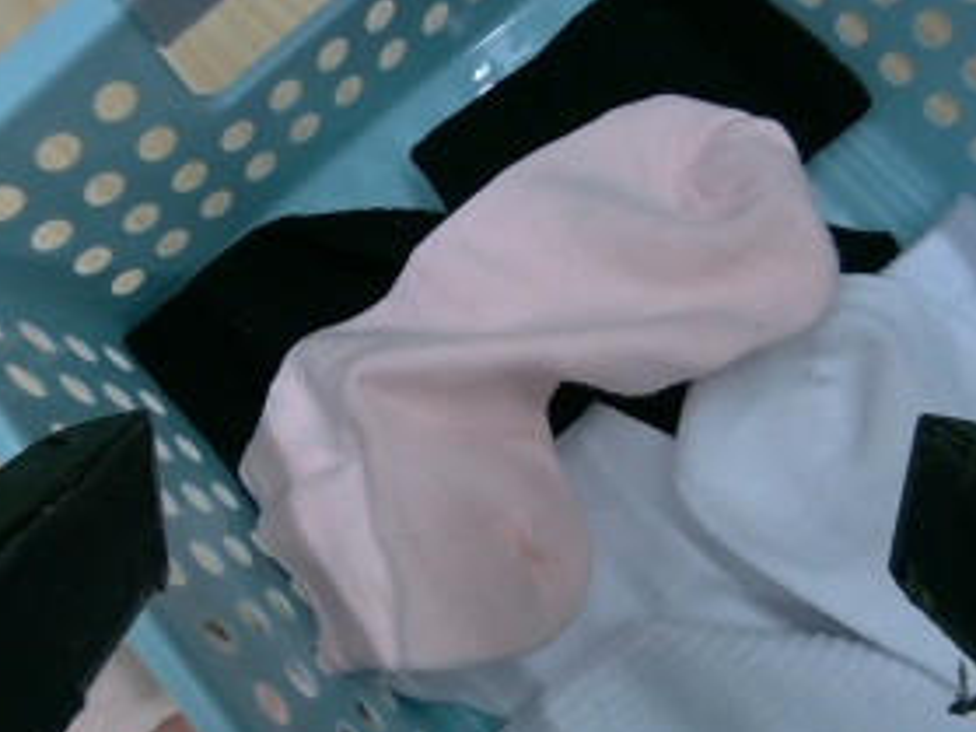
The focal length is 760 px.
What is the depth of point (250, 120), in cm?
17.8
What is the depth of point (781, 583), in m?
0.17
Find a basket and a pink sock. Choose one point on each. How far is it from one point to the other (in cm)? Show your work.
Basket: pixel (82, 176), depth ≈ 15.6 cm
Pink sock: pixel (634, 260), depth ≈ 17.0 cm
Difference across the image ≈ 11.8 cm
Depth difference = 17.0 − 15.6 = 1.4 cm
Total distance = √(difference across the image² + depth difference²) = √(11.8² + 1.4²) = 11.9 cm
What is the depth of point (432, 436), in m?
0.16
